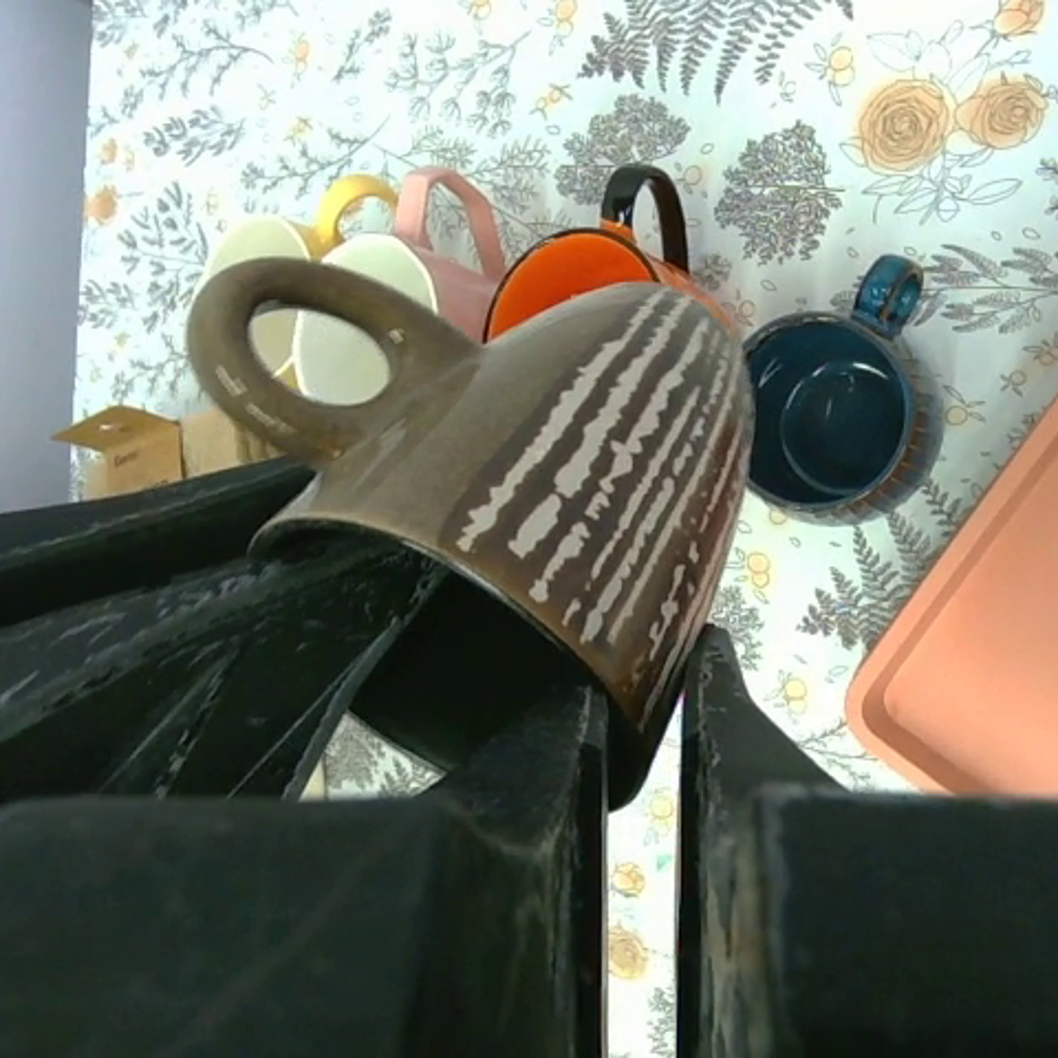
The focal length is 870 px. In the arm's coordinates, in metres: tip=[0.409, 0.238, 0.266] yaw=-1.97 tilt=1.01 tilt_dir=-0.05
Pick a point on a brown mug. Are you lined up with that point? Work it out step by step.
Brown mug: pixel (560, 461)
Where the gripper would land, going straight down: (906, 608)
Gap right in the image ~ 0.008 m, after correcting for the viewing angle (in raw pixels, the point is left of the landing spot)
Gap up in the image ~ 0.028 m
Image right, in the arm's axes = (cos(yaw), sin(yaw)) = (cos(-1.97), sin(-1.97)) = (-0.389, -0.921)
Image up, in the arm's axes = (-sin(yaw), cos(yaw)) = (0.921, -0.389)
Move = gap right * image right + gap up * image up = 0.008 * (-0.389, -0.921) + 0.028 * (0.921, -0.389) = (0.023, -0.018) m
Goal = tip + move = (0.409, 0.238) + (0.023, -0.018) = (0.432, 0.220) m
Length of the move = sqrt(0.023**2 + (-0.018)**2) = 0.029 m
Lined up (within 0.02 m)? 0.029 >= 0.02, so no
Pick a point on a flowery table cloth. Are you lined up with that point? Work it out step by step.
Flowery table cloth: pixel (1026, 144)
Where the gripper would land, going straight down: (906, 608)
Gap right in the image ~ 0.046 m
Gap up in the image ~ 0.186 m
Image right, in the arm's axes = (cos(yaw), sin(yaw)) = (cos(-1.97), sin(-1.97)) = (-0.389, -0.921)
Image up, in the arm's axes = (-sin(yaw), cos(yaw)) = (0.921, -0.389)
Move = gap right * image right + gap up * image up = 0.046 * (-0.389, -0.921) + 0.186 * (0.921, -0.389) = (0.153, -0.115) m
Goal = tip + move = (0.409, 0.238) + (0.153, -0.115) = (0.562, 0.123) m
Length of the move = sqrt(0.153**2 + (-0.115)**2) = 0.191 m
Lined up (within 0.02 m)? 0.191 >= 0.02, so no
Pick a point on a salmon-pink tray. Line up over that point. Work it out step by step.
Salmon-pink tray: pixel (1050, 666)
Where the gripper would land, going straight down: (906, 608)
Gap right in the image ~ 0.049 m
Gap up in the image ~ -0.024 m
Image right, in the arm's axes = (cos(yaw), sin(yaw)) = (cos(-1.97), sin(-1.97)) = (-0.389, -0.921)
Image up, in the arm's axes = (-sin(yaw), cos(yaw)) = (0.921, -0.389)
Move = gap right * image right + gap up * image up = 0.049 * (-0.389, -0.921) + (-0.024) * (0.921, -0.389) = (-0.041, -0.036) m
Goal = tip + move = (0.409, 0.238) + (-0.041, -0.036) = (0.368, 0.202) m
Length of the move = sqrt((-0.041)**2 + (-0.036)**2) = 0.055 m
Lined up already (within 0.02 m)? 0.055 >= 0.02, so no
